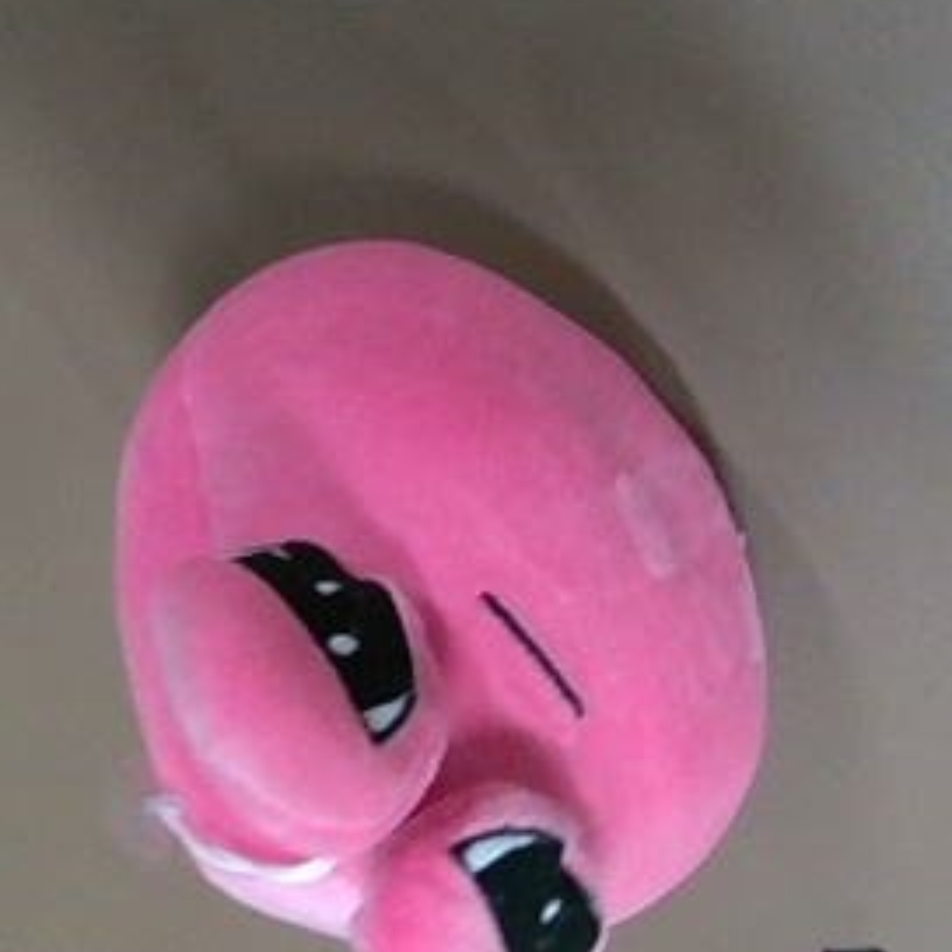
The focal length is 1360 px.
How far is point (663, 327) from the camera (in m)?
0.37
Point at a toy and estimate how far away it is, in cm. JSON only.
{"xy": [446, 663], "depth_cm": 27.4}
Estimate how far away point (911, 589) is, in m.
0.38
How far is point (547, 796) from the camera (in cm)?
27.8
